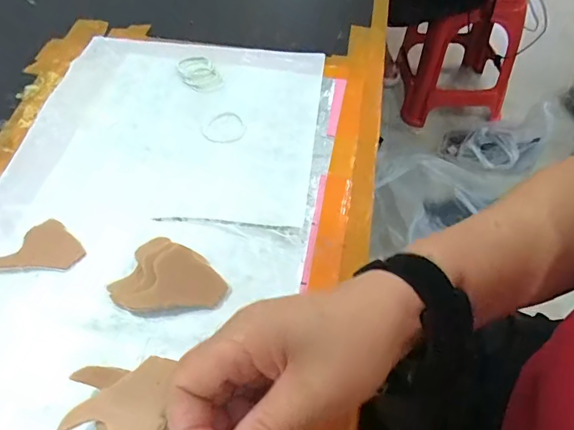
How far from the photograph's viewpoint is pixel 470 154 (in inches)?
52.49

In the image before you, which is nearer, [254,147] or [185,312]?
[185,312]

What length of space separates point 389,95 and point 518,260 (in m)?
1.460

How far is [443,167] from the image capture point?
1203mm

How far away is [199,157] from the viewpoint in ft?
1.498

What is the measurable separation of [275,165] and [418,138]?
4.121ft

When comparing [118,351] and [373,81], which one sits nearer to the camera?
[118,351]

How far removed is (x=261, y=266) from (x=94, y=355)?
13.0 cm

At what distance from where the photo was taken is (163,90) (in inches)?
20.18

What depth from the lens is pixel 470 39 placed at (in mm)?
1687

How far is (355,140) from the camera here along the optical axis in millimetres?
469

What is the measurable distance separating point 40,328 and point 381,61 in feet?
1.343

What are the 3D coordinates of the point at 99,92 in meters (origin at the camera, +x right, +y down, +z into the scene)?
(-0.193, -0.128, 0.517)

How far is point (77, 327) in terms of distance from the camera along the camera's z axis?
35.8 centimetres

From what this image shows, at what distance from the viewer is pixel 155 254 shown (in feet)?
1.232

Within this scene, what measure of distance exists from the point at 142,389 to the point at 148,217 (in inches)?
5.85

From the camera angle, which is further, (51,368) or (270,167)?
(270,167)

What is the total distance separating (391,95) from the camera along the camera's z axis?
5.413 ft

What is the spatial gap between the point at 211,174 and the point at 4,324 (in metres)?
0.194

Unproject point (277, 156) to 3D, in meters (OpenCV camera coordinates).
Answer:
(-0.008, -0.057, 0.461)

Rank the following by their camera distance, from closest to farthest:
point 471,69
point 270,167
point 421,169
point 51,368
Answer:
point 51,368, point 270,167, point 421,169, point 471,69

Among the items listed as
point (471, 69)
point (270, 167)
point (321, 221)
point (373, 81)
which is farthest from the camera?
point (471, 69)

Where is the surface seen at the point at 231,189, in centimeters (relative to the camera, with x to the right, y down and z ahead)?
(-4.8, -2.4, 43.7)
